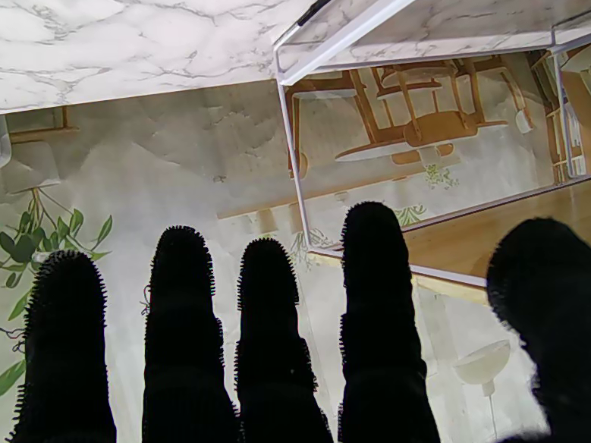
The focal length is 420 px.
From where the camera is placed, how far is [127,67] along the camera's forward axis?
323mm

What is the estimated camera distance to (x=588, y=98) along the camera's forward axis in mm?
1035

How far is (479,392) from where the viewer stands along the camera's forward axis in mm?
805

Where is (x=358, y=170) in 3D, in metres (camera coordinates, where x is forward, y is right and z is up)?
(0.746, 0.112, 0.091)

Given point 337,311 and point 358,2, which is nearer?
point 358,2

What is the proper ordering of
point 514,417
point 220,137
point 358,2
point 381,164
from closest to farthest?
1. point 358,2
2. point 220,137
3. point 381,164
4. point 514,417

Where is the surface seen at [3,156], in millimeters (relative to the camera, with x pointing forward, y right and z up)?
(564, -412, 91)

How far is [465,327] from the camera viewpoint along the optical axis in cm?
80.0

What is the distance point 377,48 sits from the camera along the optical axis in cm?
42.2

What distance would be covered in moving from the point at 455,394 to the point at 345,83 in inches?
23.95

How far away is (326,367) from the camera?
27.43 inches

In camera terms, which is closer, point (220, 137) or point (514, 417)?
point (220, 137)

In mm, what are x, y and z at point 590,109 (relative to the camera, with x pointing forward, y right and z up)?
(1035, 722, 275)

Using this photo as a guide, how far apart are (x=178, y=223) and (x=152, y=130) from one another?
150mm

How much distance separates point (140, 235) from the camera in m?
0.613

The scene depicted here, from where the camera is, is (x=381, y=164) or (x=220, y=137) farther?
(x=381, y=164)

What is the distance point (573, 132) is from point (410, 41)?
792 millimetres

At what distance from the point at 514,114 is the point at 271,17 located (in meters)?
0.801

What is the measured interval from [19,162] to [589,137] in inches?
46.82

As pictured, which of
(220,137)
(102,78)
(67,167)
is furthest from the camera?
(220,137)

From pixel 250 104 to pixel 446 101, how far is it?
0.407 metres

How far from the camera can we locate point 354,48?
15.92 inches

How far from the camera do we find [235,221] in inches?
26.08
